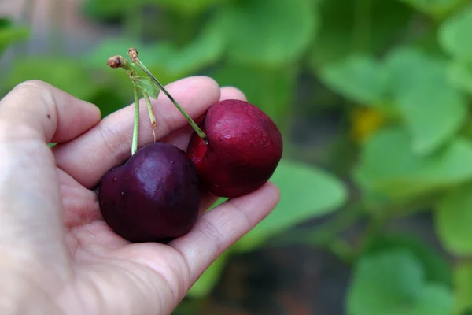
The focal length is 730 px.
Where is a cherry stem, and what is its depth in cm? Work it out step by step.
Position in the image: (143, 68)
Opposite edges: (128, 50), (207, 143)
Apparent size = √((207 − 128)² + (143 − 50)²) = 122 px
Real size ≈ 3.2 cm
Depth = focal length × real size ÷ apparent size = 730 × 3.2 ÷ 122 = 19.1 cm
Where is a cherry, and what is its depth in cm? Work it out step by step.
Position in the image: (151, 194)
Opposite edges: (108, 224), (194, 166)
Apparent size = √((194 − 108)² + (224 − 166)²) = 104 px
Real size ≈ 2.8 cm
Depth = focal length × real size ÷ apparent size = 730 × 2.8 ÷ 104 = 19.7 cm
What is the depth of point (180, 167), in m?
0.20
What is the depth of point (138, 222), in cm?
19.6
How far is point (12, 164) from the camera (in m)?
0.18
